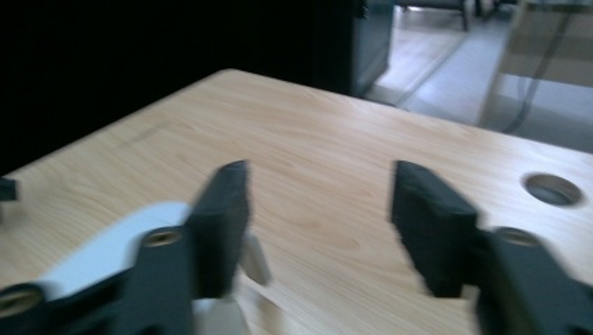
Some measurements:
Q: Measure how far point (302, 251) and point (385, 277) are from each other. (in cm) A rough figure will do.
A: Looks like 7 centimeters.
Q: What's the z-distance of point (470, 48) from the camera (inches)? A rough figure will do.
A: I'd say 89 inches.
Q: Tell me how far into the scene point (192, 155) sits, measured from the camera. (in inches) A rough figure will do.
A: Close to 16 inches.
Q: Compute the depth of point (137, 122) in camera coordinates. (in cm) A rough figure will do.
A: That's 50 centimeters.
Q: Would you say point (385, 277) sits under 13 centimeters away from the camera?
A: No
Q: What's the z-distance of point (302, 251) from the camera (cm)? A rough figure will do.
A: I'd say 27 centimeters.
